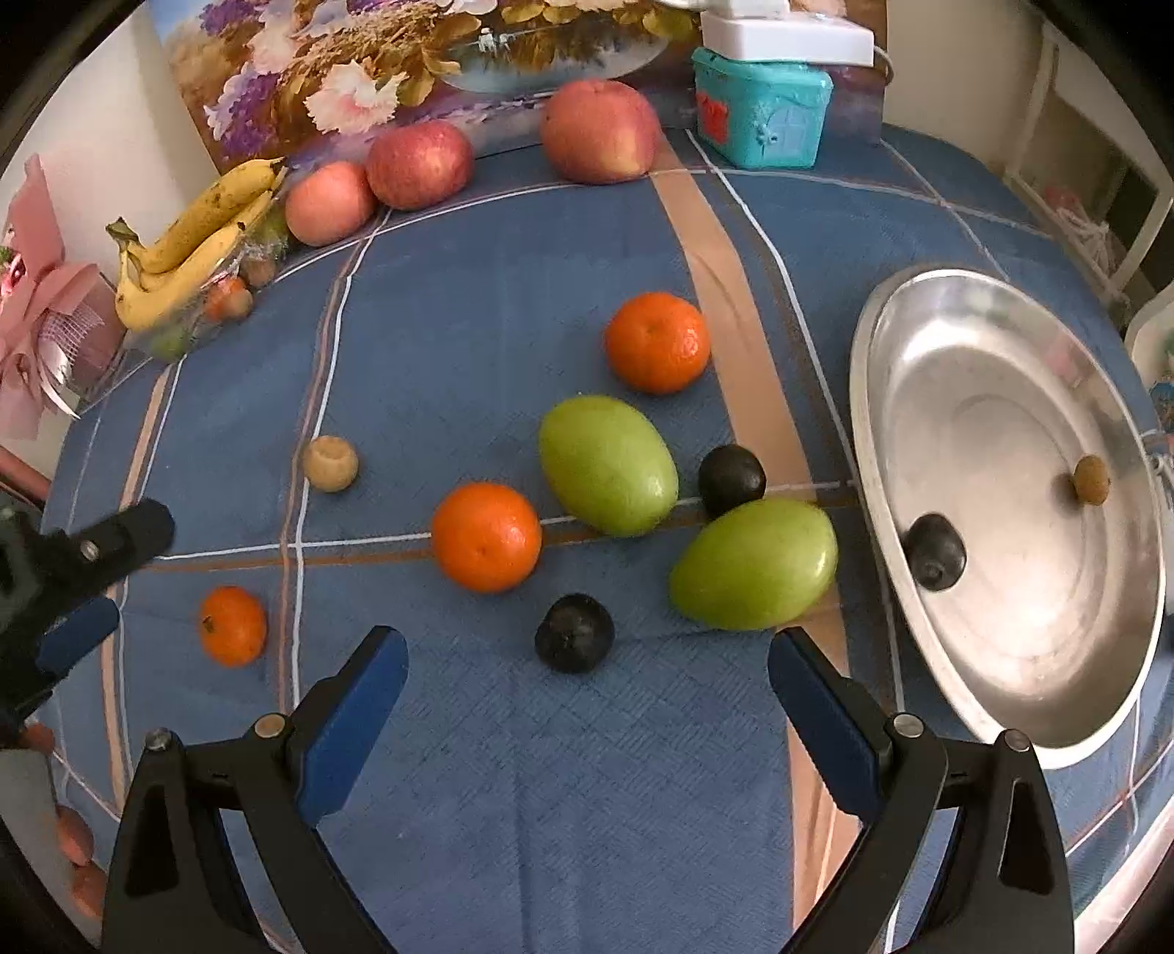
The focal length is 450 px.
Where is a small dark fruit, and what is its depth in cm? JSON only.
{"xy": [573, 632], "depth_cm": 13.2}
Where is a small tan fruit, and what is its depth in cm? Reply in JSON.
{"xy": [329, 462], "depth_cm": 17.0}
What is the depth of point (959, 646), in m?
0.122
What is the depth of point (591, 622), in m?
0.133
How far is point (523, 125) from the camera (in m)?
0.260
